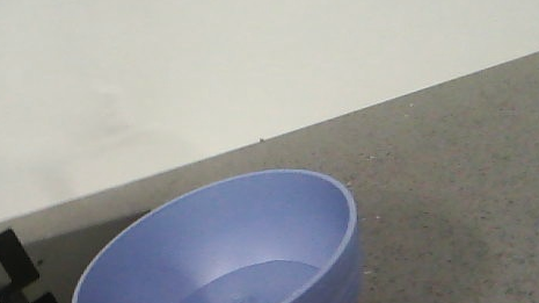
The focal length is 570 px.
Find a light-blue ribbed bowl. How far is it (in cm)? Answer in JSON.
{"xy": [260, 246], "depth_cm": 34.8}
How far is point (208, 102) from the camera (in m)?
0.587
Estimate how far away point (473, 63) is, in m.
0.537
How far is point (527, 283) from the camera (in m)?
0.284
